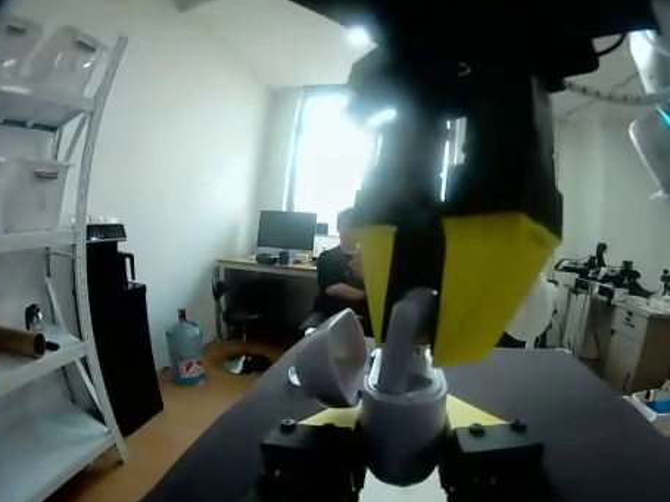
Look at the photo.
What depth would a depth sensor at the camera report for the white earbud near 410,324? Answer: 0.07m
What depth would a depth sensor at the camera report for the surface at 570,106? Answer: 2.20m
What depth would a depth sensor at the camera report for the surface at 604,181? Answer: 2.10m
